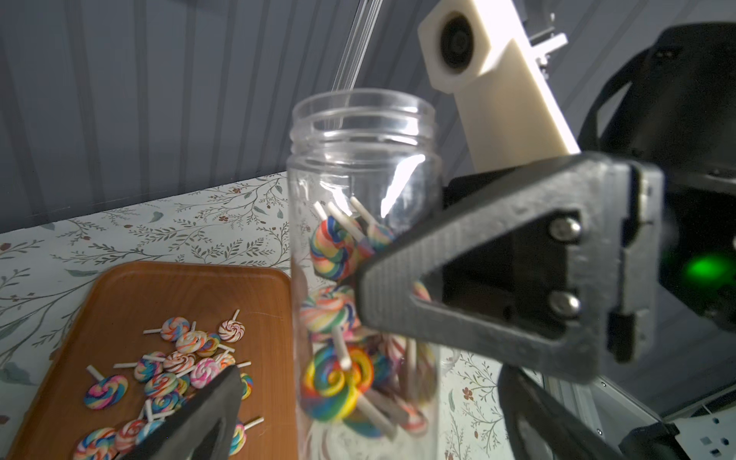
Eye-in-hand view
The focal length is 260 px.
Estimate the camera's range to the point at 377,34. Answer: 60.6 cm, roughly.
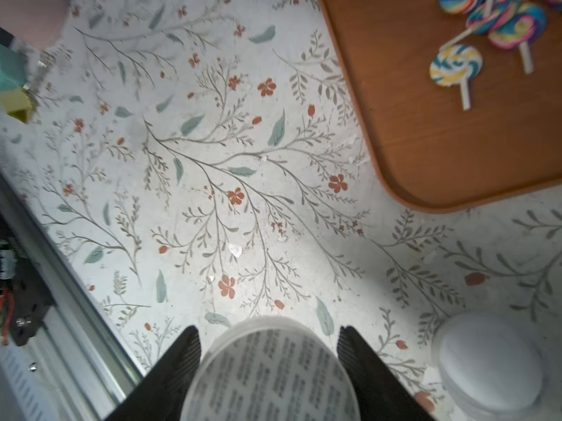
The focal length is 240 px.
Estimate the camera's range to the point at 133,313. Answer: 23.0 cm, roughly.
